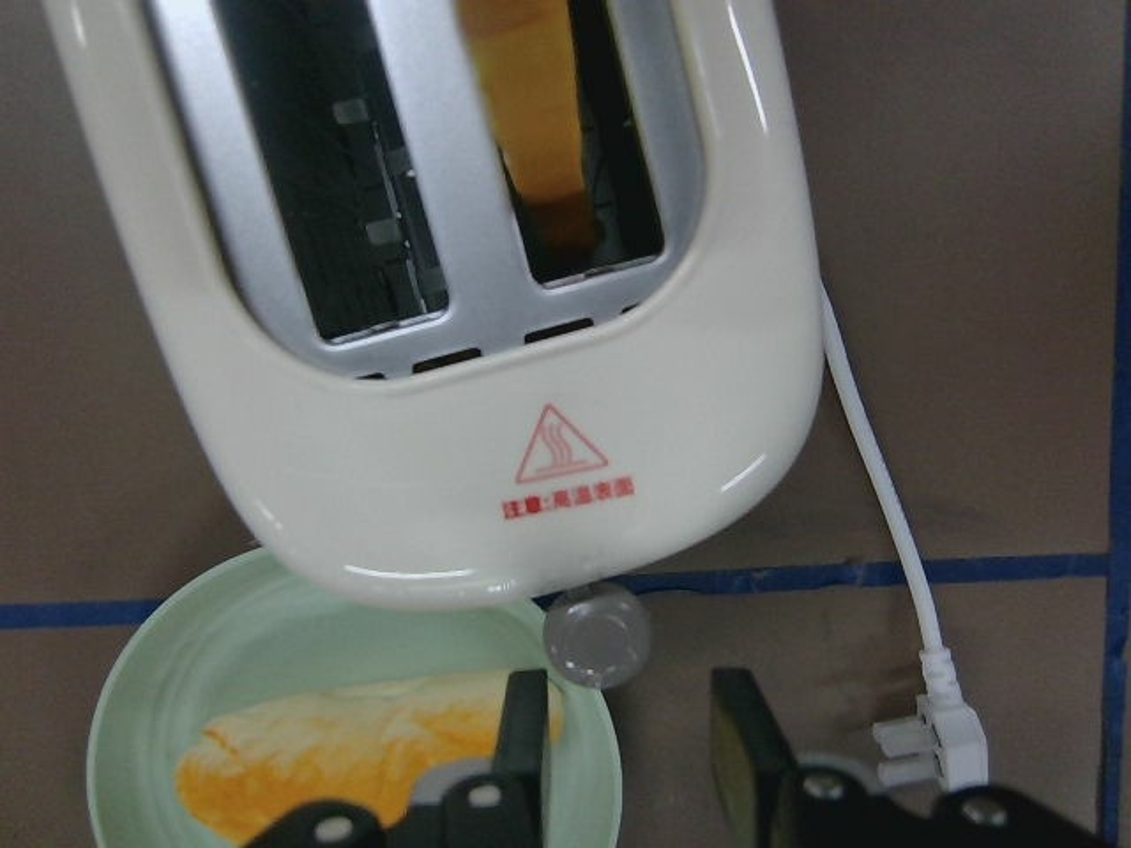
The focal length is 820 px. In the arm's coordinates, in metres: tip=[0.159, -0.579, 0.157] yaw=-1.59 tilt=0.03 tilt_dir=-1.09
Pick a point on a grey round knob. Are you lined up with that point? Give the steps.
Grey round knob: pixel (596, 638)
Where the gripper would land: (620, 680)
Offset right in the picture ~ -0.005 m
Offset up in the picture ~ 0.010 m
Picture right, in the arm's axes = (cos(yaw), sin(yaw)) = (cos(-1.59), sin(-1.59)) = (-0.019, -1.000)
Picture up, in the arm's axes = (-sin(yaw), cos(yaw)) = (1.000, -0.019)
Move = offset right * picture right + offset up * picture up = -0.005 * (-0.019, -1.000) + 0.010 * (1.000, -0.019) = (0.010, 0.005) m
Goal = tip + move = (0.159, -0.579) + (0.010, 0.005) = (0.169, -0.574) m
Length of the move = sqrt(0.010**2 + 0.005**2) = 0.011 m
Lined up (within 0.02 m)? 0.011 < 0.02, so yes
